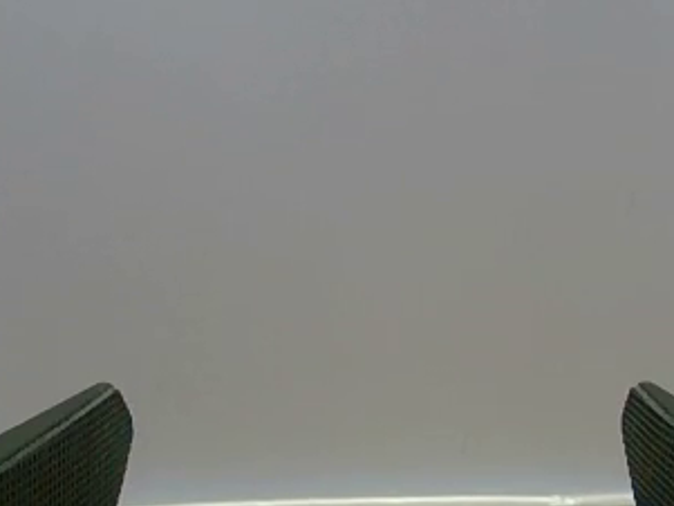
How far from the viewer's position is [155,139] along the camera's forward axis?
2.497 ft

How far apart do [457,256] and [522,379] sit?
15.1 cm

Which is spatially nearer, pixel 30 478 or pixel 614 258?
pixel 30 478

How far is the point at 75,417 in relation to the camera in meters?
0.130

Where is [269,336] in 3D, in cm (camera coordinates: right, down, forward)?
(-6.2, 7.9, 82.7)

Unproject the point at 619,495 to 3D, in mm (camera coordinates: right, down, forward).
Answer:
(304, 261, 910)

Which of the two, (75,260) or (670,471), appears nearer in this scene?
(670,471)

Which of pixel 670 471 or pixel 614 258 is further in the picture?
pixel 614 258

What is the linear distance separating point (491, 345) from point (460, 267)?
0.090 meters

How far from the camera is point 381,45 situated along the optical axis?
0.753m

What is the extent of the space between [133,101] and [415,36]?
0.243 metres

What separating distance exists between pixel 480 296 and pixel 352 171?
0.574ft

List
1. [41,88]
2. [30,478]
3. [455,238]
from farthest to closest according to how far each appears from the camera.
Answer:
[455,238], [41,88], [30,478]

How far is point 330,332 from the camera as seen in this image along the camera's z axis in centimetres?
83.1

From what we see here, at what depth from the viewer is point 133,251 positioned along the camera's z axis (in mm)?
789

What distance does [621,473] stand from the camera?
0.914 m

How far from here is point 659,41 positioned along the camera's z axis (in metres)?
0.772

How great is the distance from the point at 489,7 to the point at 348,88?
13.9cm

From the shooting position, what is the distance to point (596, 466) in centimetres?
90.7

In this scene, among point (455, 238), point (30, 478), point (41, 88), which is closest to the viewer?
point (30, 478)

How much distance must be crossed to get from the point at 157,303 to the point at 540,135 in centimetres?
37.9

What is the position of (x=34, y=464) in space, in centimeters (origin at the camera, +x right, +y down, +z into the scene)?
(-3.9, 2.8, 11.6)

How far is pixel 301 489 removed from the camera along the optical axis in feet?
2.884
